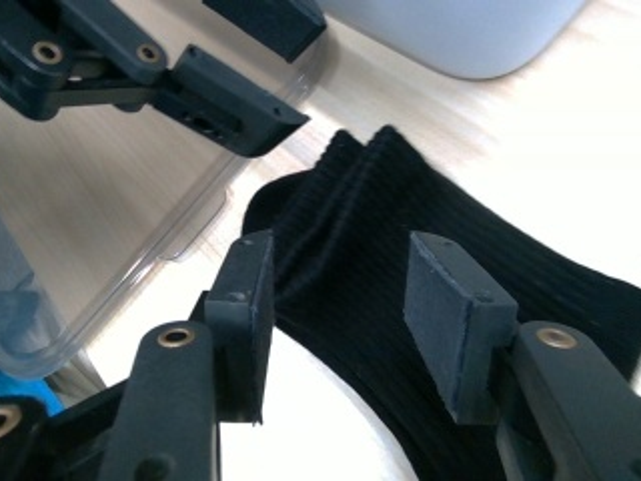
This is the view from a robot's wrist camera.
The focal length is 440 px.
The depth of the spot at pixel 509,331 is 0.072 m.
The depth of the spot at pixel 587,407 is 0.055 m.
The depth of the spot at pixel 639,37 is 0.177 m.
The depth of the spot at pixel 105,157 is 0.233 m.
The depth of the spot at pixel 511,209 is 0.171 m.
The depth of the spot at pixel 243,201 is 0.203 m.
